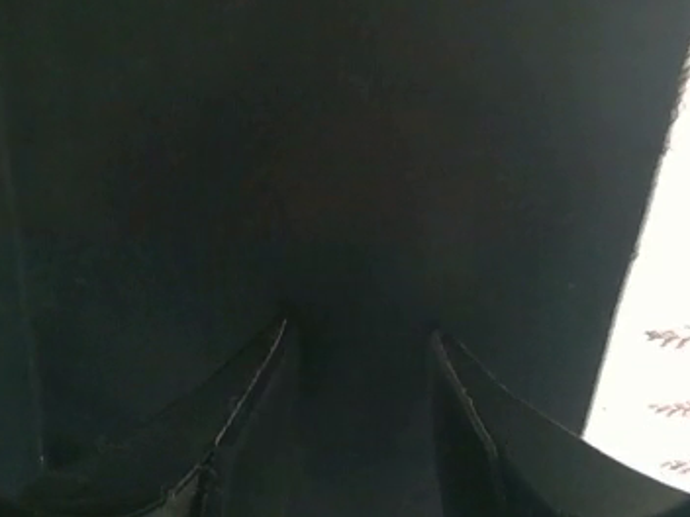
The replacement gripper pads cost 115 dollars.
Q1. Camera-to-point at pixel (246, 30) range (mm)?
A1. 126

Q2. Quick one: depth of the surface at (387, 143) (mm)?
A2. 135

Q3. How far from the camera would you say the surface at (187, 118) is (mm)?
A3. 133

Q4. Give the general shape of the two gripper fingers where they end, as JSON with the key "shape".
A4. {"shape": "tapered to a point"}

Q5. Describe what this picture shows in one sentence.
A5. A very dark, nearly black surface fills most of the view, with two dark gripper fingers reaching in from the bottom and a bright white area with small brownish marks along the right edge.

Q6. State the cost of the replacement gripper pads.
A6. The replacement gripper pads cost 115 dollars.

